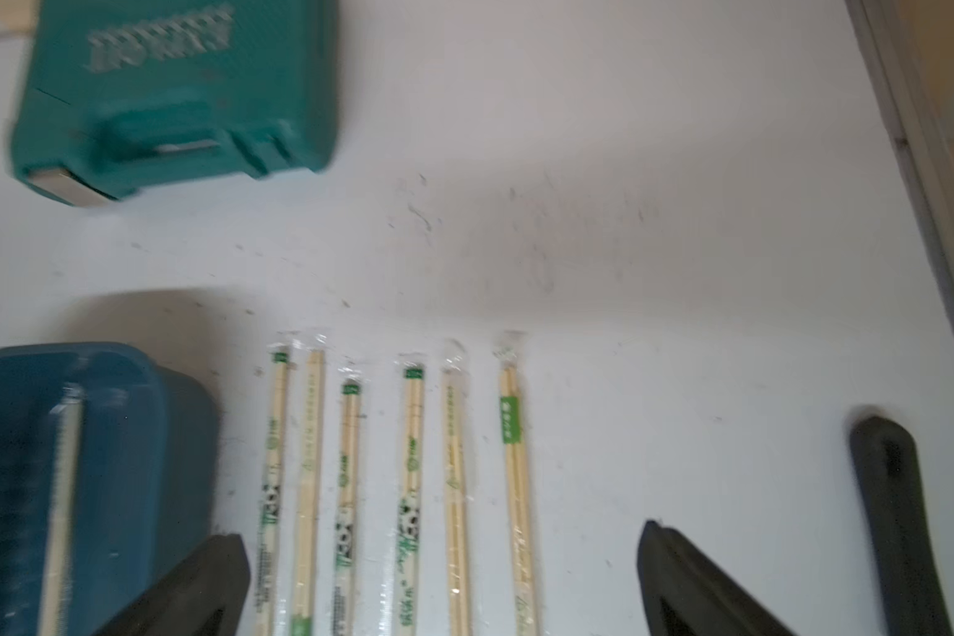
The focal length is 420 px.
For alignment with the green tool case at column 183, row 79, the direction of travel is left.
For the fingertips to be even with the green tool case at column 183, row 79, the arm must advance 276 mm.
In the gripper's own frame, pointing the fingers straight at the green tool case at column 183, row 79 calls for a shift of 183 mm to the left and 102 mm up.
